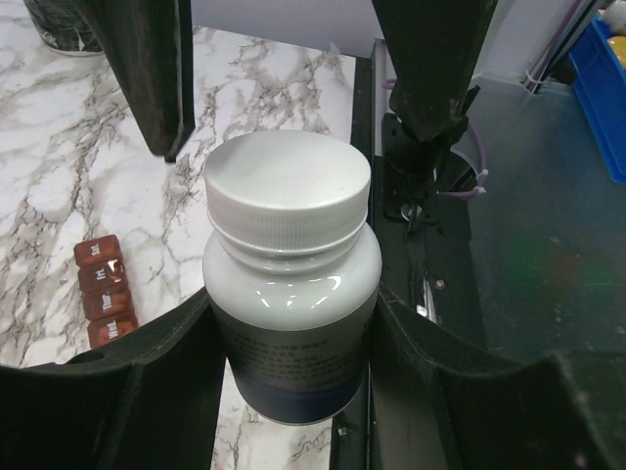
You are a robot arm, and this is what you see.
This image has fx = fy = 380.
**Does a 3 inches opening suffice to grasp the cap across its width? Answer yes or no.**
Yes

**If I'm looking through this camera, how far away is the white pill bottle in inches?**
About 3.5 inches

